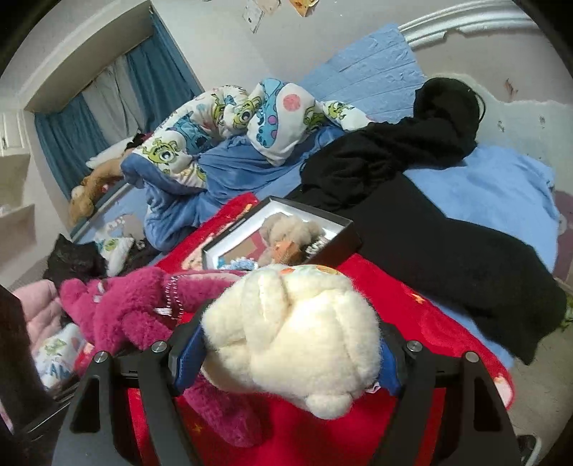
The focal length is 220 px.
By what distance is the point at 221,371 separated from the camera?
87 millimetres

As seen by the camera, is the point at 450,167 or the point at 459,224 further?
the point at 450,167

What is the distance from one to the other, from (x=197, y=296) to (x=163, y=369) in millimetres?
82

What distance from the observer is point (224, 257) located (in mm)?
460

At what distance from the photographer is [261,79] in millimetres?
1200

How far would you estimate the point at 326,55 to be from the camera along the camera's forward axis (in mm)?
718

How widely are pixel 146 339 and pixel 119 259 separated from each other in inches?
55.98

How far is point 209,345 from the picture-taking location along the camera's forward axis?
0.090m

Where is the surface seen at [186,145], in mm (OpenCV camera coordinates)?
(-491, -483, 940)

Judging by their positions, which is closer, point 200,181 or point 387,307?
point 387,307

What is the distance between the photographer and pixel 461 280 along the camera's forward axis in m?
0.147

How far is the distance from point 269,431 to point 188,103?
1.377m

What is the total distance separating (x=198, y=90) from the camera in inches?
46.68

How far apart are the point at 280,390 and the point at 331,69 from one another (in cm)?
110.5

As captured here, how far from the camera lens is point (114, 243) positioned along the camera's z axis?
1.169 meters

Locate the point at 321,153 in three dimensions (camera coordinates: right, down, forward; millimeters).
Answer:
(93, -230, 533)

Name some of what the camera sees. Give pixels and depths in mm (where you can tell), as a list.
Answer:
- open black box [340,229]
- pink plush toy [118,308]: 108 mm
- black garment [429,222]: 222 mm
- blue sheet [501,193]
- cream plush toy [297,333]: 77 mm

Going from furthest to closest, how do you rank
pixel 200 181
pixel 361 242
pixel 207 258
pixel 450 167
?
pixel 200 181 > pixel 207 258 > pixel 450 167 > pixel 361 242
